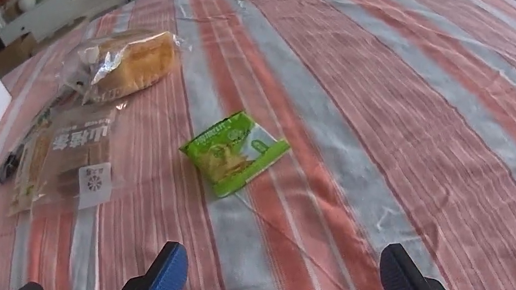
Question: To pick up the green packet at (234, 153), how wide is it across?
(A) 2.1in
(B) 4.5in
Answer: A

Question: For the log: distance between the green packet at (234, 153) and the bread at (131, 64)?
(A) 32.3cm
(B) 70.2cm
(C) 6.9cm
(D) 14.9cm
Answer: D

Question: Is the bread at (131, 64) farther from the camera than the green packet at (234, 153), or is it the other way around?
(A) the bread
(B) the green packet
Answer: A

